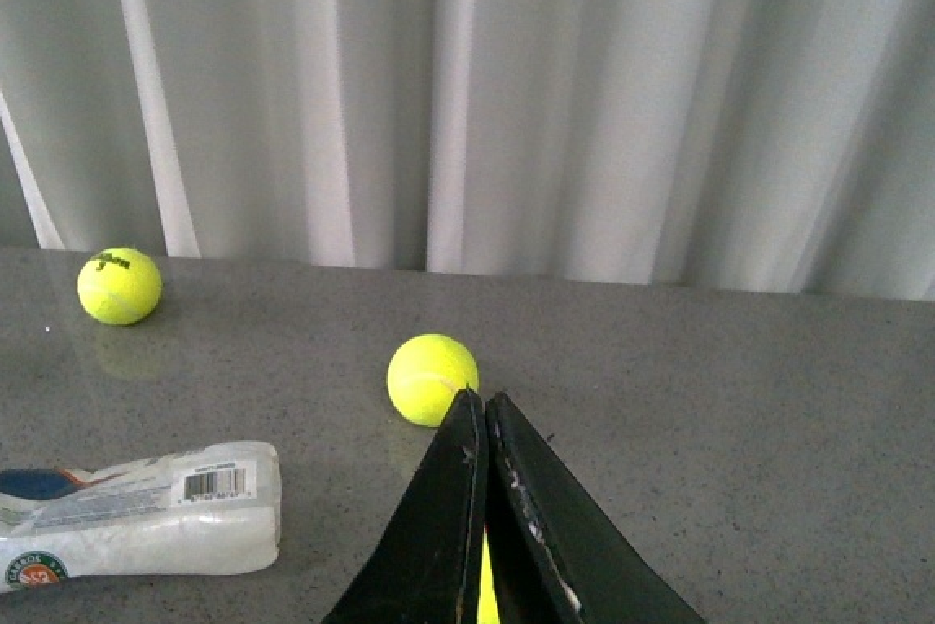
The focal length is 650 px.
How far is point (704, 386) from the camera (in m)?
0.540
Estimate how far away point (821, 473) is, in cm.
45.9
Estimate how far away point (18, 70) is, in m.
0.592
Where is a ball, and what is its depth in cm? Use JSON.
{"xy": [118, 281], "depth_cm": 56.2}
